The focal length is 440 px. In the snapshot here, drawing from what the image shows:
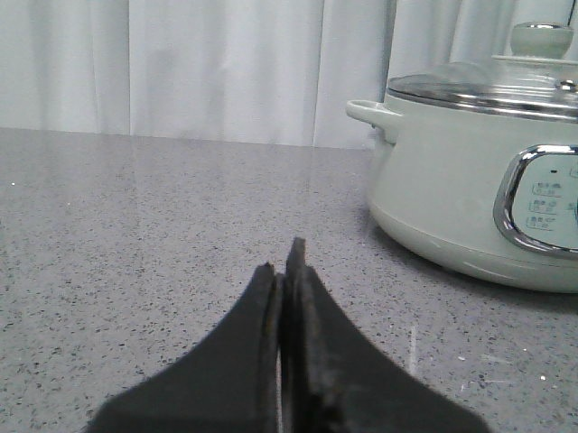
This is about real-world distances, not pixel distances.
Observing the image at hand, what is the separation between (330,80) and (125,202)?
0.42 metres

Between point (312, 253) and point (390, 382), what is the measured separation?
31.2 centimetres

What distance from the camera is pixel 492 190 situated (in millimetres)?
301

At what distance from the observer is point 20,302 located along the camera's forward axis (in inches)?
11.27

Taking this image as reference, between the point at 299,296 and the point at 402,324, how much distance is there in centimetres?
20.5

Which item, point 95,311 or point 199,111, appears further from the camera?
point 199,111

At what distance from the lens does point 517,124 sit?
0.944 ft

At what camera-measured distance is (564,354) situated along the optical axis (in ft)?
0.88

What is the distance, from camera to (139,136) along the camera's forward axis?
0.77m

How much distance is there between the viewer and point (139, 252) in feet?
1.19

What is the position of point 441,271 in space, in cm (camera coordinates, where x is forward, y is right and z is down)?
(36.1, 12.3, 6.1)

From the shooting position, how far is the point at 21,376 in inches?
8.86

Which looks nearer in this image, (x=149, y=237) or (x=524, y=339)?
(x=524, y=339)

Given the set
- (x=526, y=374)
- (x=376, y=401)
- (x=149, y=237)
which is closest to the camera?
(x=376, y=401)

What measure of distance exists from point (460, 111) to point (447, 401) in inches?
10.96

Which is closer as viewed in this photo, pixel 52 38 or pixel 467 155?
pixel 467 155

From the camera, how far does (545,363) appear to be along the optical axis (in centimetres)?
26.0

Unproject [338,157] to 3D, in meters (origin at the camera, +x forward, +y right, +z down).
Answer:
(0.724, 0.079, -0.064)

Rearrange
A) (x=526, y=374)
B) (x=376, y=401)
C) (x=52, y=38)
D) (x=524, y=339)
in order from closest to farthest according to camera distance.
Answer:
(x=376, y=401), (x=526, y=374), (x=524, y=339), (x=52, y=38)

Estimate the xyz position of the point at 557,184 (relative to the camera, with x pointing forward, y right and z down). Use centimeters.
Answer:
(28.1, 16.8, -0.8)

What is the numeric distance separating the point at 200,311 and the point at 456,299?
0.595ft

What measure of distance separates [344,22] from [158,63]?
307 mm

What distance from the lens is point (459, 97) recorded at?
31.1 cm
